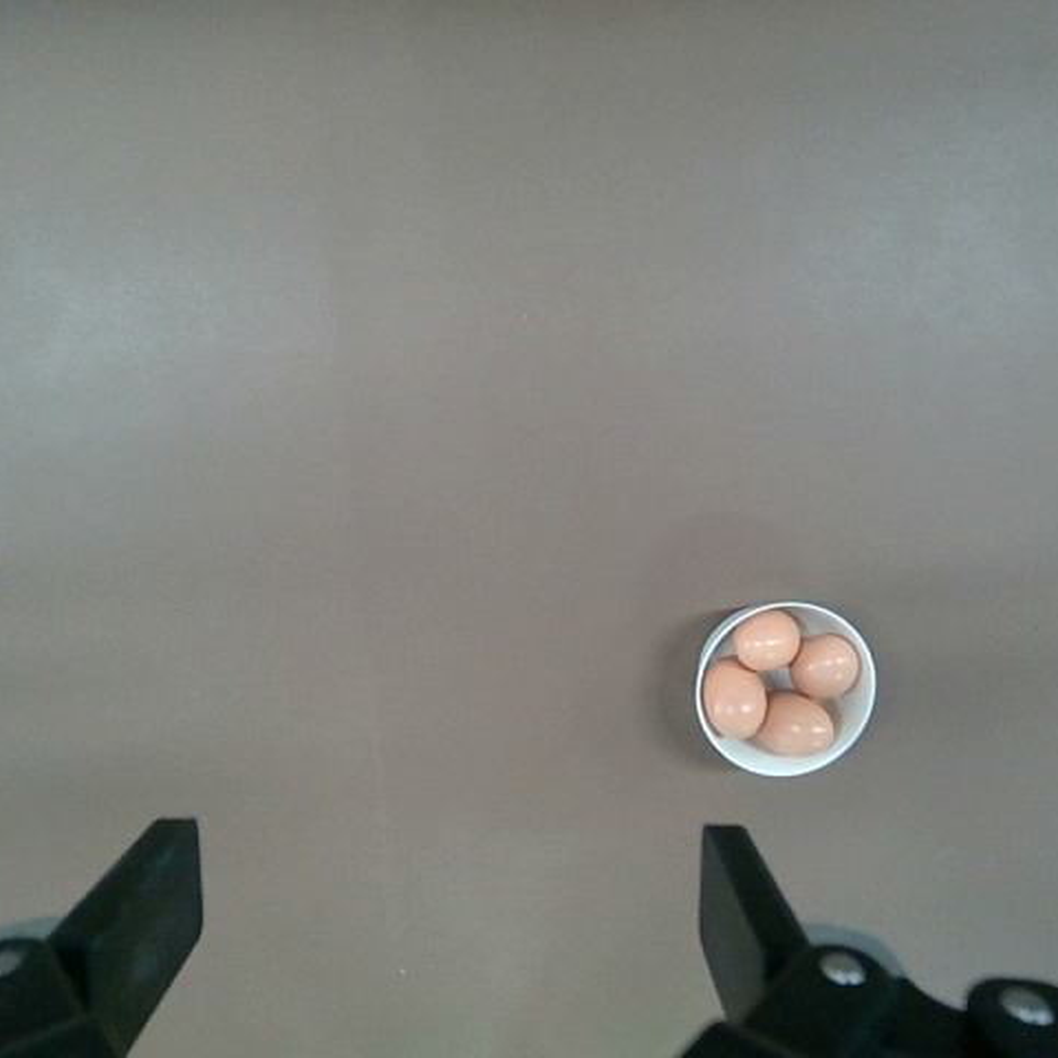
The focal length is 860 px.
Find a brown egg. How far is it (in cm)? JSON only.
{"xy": [732, 693], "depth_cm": 55.8}
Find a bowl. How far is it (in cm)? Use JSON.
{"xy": [849, 710], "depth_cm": 57.2}
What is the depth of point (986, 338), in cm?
56.6
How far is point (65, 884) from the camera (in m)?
0.618
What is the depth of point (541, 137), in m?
0.545
